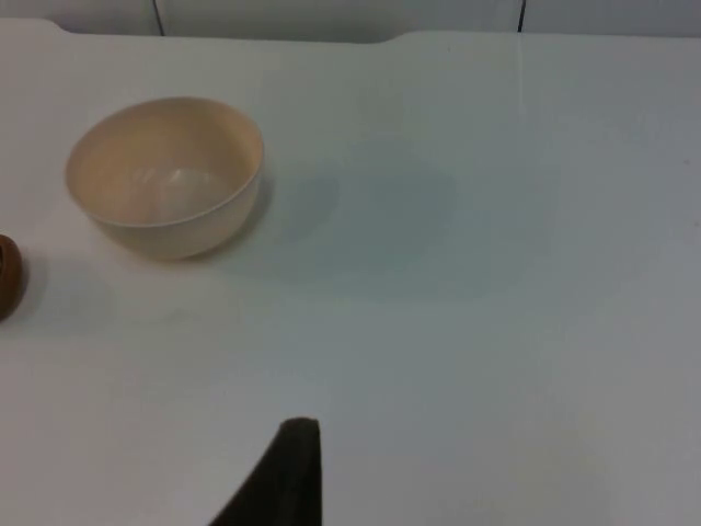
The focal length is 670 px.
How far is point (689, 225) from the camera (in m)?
0.53
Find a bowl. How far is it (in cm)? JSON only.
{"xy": [165, 176], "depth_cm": 56.8}
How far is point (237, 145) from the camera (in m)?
0.54
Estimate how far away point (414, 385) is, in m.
0.44
